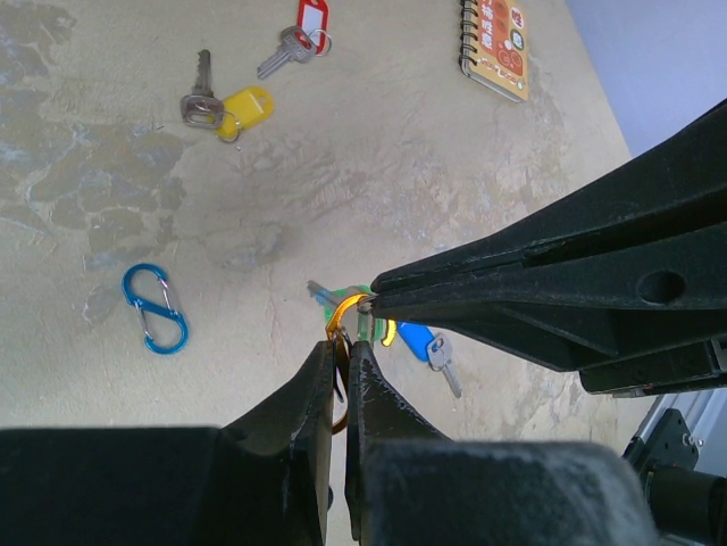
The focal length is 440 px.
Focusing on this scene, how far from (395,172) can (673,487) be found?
39.9 cm

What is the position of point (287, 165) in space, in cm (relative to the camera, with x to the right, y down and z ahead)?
(-5.5, -7.5, 29.7)

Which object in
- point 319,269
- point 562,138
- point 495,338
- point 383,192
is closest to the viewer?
point 495,338

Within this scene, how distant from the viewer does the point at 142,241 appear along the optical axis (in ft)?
0.802

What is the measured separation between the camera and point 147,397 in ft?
0.773

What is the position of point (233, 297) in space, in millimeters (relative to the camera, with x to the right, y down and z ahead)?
(-82, 12, 267)

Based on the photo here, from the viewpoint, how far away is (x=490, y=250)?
128 mm

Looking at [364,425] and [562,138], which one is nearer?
[364,425]

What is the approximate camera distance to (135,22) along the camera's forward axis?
0.258m

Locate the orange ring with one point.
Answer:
[334,328]

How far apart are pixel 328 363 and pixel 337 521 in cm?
6.3

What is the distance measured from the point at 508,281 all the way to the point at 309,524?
83mm

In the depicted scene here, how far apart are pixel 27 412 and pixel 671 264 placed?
266mm

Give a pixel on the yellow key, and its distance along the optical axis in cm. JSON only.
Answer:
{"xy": [233, 108], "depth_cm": 27.9}

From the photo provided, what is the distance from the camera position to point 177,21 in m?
0.271

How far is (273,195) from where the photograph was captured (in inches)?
11.38

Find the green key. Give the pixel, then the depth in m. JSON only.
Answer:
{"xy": [365, 327], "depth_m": 0.150}

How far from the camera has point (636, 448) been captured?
45.6 centimetres

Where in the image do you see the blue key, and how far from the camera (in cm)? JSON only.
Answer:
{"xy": [423, 344], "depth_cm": 33.2}

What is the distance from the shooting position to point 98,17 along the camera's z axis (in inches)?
9.75

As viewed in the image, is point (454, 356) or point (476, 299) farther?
point (454, 356)
